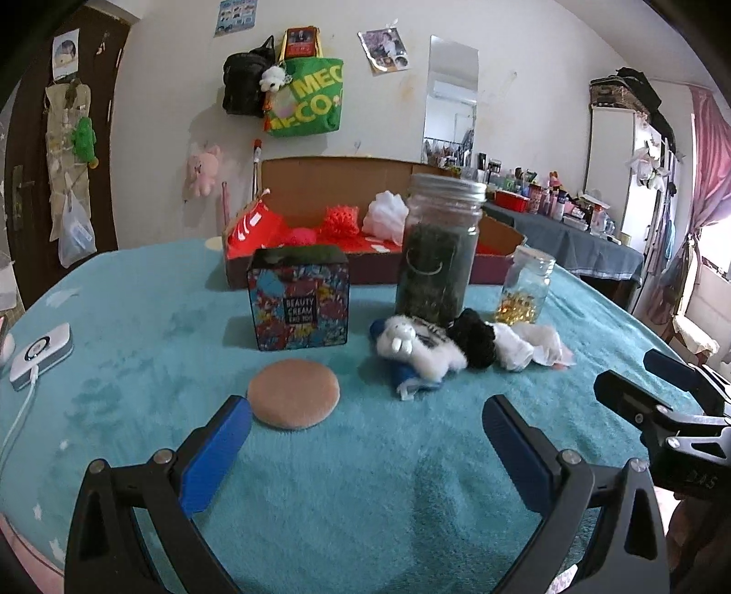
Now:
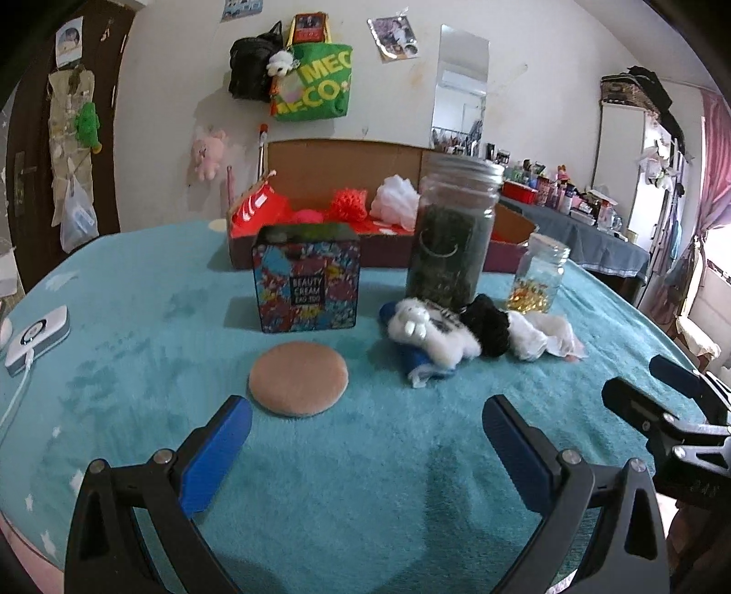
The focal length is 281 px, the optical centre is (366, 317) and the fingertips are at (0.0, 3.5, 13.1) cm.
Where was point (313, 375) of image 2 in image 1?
[307, 390]
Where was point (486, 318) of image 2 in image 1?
[472, 332]
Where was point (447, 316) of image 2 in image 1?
[434, 331]
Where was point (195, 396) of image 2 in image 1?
[196, 410]
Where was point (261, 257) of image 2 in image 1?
[256, 279]
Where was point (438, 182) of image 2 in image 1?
[423, 202]
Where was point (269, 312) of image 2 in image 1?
[265, 331]
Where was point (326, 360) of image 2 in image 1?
[319, 376]
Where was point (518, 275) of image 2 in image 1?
[505, 287]
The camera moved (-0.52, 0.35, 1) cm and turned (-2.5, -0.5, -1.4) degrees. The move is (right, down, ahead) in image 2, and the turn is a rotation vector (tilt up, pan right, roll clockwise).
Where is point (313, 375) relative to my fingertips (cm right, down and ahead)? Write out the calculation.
Same point in image 1: (307, 390)
Lens distortion: small
With the camera's turn undone = (307, 390) rotated by (2.5, 0.5, 1.4) degrees = (309, 376)
Disparity in x = 309 - 313 = -4 px, too small to triangulate
Depth by eye ≈ 14.8 cm
Right of the camera = (x - centre x) × depth / focal length = (313 - 366) × 14.8 / 281 = -2.8 cm
Down from the camera = (y - centre y) × depth / focal length = (375 - 317) × 14.8 / 281 = 3.1 cm
Offset = (right, down, depth) - fingertips = (-2.8, 3.1, 14.8) - (0.0, 3.5, 13.1) = (-2.8, -0.4, 1.7) cm
If I closed now, would that point be between the fingertips? no
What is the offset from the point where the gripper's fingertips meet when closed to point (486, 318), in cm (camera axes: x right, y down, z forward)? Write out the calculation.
Same point in image 1: (472, 332)
Lens distortion: too large to triangulate
Depth by eye ≈ 17.7 cm
Right of the camera ≈ 8.1 cm
Down from the camera ≈ 0.1 cm
Offset = (right, down, depth) - fingertips = (8.1, 0.1, 17.7) - (0.0, 3.5, 13.1) = (8.1, -3.4, 4.6) cm
If I closed now, would that point be between the fingertips? no
